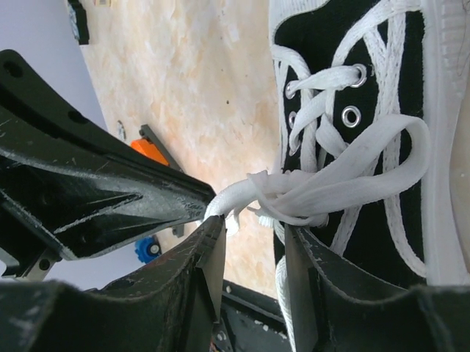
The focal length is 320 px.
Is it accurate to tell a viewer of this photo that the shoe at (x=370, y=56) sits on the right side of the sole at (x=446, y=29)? no
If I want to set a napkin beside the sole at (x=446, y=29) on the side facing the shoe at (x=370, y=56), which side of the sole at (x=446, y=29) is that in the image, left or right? left
